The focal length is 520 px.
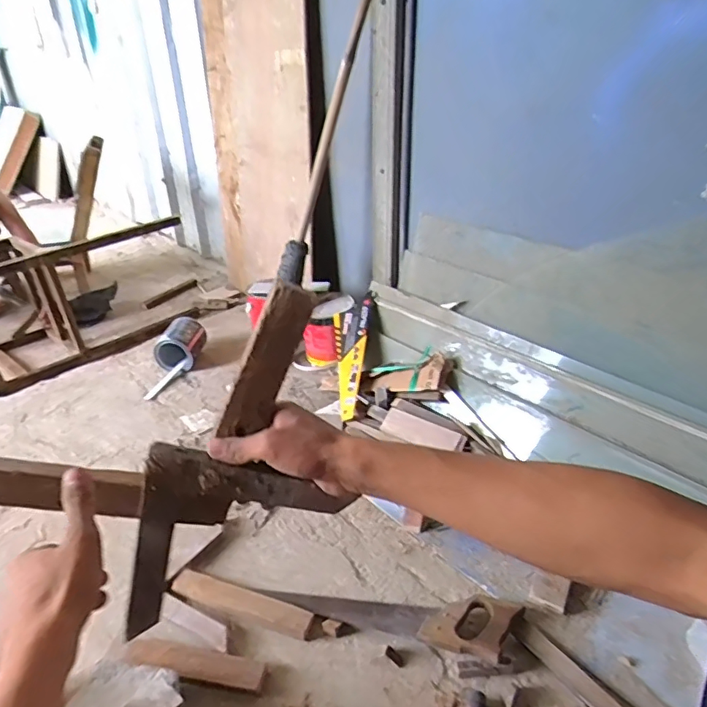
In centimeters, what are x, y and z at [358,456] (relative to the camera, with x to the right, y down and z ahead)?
(0.4, 8.3, 41.7)

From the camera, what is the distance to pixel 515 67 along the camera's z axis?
107.4cm

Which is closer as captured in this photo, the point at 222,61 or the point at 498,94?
the point at 498,94

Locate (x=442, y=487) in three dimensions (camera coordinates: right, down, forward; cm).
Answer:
(6.8, 10.2, 39.4)

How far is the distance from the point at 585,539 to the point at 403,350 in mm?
924

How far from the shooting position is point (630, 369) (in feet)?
3.129

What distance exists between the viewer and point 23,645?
30.2cm

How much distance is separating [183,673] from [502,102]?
1.273 m

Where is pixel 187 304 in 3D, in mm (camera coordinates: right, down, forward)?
(-612, -179, 1904)

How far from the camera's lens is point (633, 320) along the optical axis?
983 mm

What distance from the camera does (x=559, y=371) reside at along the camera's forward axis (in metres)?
1.036

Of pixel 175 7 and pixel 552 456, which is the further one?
pixel 175 7

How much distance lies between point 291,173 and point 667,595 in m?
1.384

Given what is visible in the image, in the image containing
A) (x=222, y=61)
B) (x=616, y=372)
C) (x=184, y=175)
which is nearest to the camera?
(x=616, y=372)

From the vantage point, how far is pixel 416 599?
0.836m

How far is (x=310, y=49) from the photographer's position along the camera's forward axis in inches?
51.50

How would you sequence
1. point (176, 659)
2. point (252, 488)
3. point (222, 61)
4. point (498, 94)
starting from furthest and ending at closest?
1. point (222, 61)
2. point (498, 94)
3. point (176, 659)
4. point (252, 488)

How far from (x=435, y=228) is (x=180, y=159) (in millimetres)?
1416

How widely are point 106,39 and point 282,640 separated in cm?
257.5

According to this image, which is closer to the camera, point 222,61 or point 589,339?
point 589,339

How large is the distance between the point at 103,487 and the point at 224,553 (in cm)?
53.7

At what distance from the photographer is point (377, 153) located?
4.151 feet

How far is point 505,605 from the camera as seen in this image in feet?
2.594
